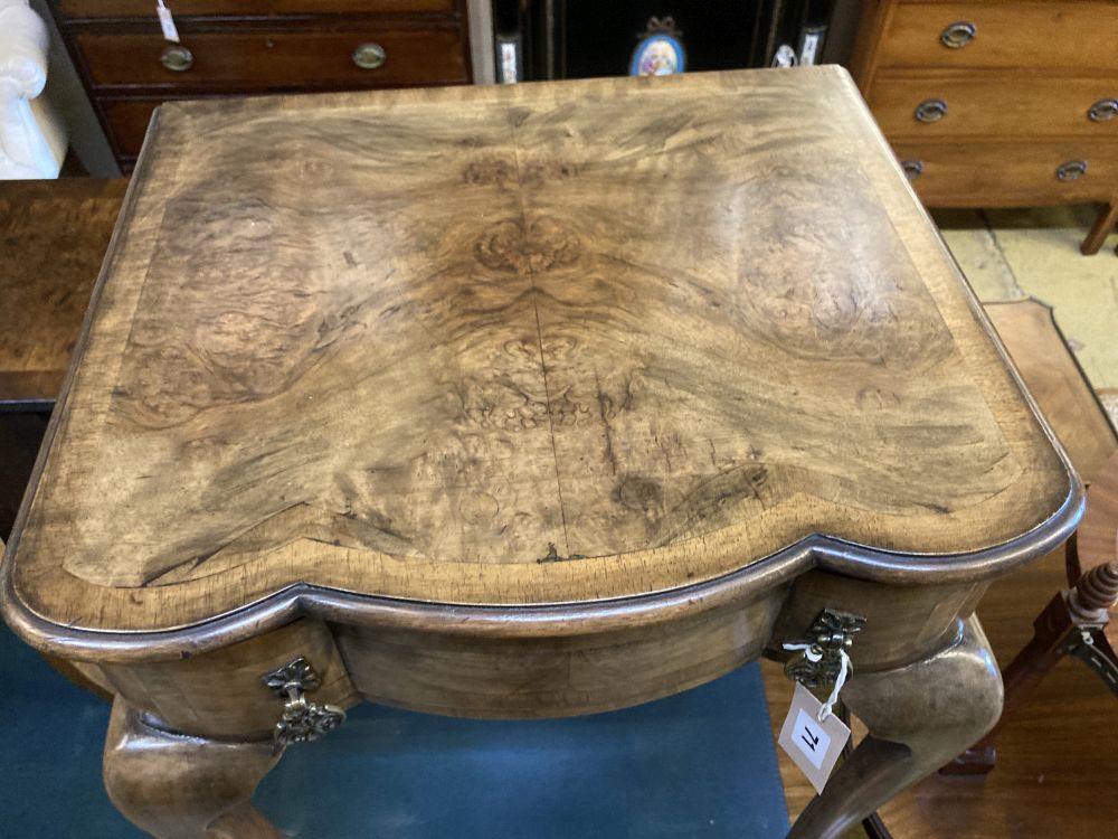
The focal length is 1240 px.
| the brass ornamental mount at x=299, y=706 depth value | 76.3 centimetres |
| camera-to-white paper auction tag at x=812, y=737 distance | 86.5 centimetres |
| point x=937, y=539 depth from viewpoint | 71.8 centimetres |
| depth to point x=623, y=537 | 71.8 centimetres |
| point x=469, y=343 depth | 82.4 centimetres |
